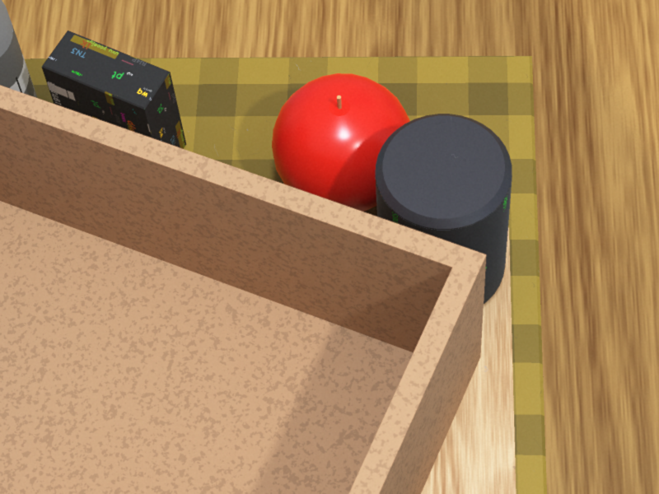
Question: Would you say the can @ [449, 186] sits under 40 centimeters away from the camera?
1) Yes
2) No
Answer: 2

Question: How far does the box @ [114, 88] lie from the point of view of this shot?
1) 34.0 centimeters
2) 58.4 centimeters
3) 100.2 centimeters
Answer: 3

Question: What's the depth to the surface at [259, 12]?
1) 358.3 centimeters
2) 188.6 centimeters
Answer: 2

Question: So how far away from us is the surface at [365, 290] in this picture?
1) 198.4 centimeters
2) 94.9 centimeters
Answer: 2

